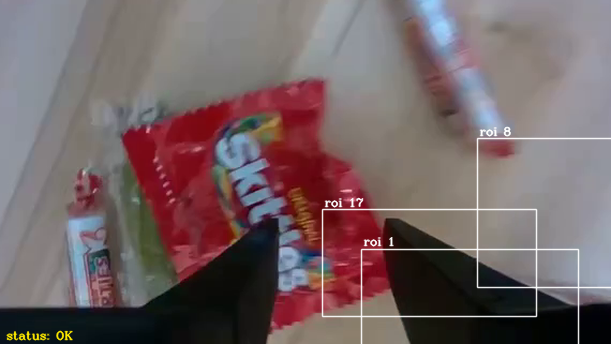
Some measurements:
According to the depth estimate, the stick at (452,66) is 11.9 cm from the camera.
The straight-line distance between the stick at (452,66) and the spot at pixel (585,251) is 8.5 cm.
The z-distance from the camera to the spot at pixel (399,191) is 12.3 cm.
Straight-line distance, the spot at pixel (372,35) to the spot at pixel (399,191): 5.4 cm.
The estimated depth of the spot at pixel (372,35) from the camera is 11.7 cm.
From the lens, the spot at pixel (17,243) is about 11.9 cm away.
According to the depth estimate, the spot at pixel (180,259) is 11.0 cm from the camera.
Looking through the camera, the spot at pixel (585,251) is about 12.8 cm away.
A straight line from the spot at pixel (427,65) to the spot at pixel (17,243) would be 15.3 cm long.
